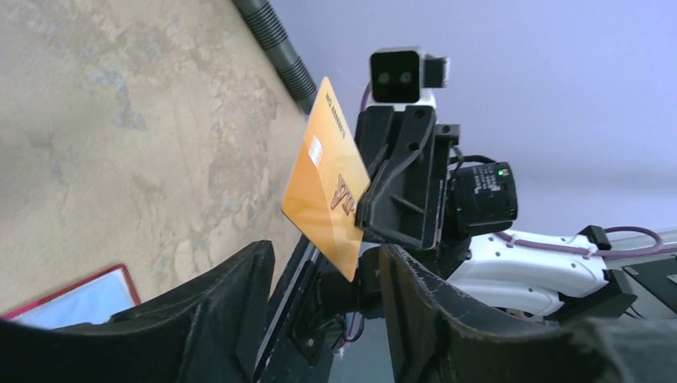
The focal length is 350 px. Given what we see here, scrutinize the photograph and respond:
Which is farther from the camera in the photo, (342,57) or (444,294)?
(342,57)

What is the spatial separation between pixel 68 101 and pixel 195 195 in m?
0.133

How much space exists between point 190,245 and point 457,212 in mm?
253

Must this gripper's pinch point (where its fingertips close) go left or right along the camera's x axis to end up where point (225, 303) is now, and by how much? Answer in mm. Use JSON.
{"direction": "left", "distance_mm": 25}

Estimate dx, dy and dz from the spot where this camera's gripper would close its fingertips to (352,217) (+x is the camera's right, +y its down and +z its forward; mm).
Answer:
(12, -13, 14)

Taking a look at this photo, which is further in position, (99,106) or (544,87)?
(544,87)

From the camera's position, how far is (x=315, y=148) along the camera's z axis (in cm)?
12.3

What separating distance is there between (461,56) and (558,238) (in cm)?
33.3

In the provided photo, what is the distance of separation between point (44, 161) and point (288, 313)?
0.979ft

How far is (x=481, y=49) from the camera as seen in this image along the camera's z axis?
21.99 inches

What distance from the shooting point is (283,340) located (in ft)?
1.365

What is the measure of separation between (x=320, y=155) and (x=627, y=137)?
67.0 centimetres

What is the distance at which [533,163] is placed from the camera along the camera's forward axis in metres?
0.634

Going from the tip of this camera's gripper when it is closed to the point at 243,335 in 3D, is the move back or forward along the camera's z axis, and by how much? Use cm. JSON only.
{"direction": "back", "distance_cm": 3.3}

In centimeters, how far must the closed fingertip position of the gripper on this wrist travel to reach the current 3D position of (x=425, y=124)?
13.2

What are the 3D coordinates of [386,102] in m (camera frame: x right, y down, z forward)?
(0.036, -0.076, 0.290)

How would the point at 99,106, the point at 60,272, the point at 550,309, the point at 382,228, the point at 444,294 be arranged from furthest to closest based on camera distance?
the point at 550,309
the point at 99,106
the point at 60,272
the point at 382,228
the point at 444,294

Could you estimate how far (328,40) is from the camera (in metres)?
0.604

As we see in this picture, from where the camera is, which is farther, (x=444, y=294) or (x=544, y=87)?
(x=544, y=87)

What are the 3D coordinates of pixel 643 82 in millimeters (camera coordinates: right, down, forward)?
(469, -172, 532)

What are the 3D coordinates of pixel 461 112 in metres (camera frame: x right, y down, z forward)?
(0.213, -0.145, 0.615)

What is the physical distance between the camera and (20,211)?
8.50 inches

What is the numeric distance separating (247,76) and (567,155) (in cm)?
56.4

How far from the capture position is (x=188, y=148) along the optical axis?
0.360 meters

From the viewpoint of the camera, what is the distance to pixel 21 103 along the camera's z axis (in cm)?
23.2

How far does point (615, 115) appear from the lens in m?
0.563

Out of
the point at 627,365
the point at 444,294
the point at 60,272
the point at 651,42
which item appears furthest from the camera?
the point at 651,42
